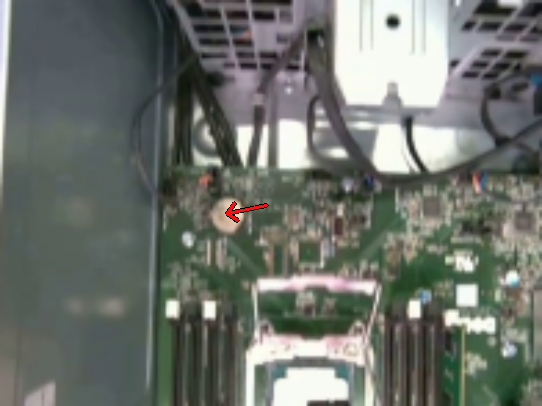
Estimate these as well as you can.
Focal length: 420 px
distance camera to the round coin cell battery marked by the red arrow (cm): 24.4
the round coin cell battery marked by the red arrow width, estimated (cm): 2.0
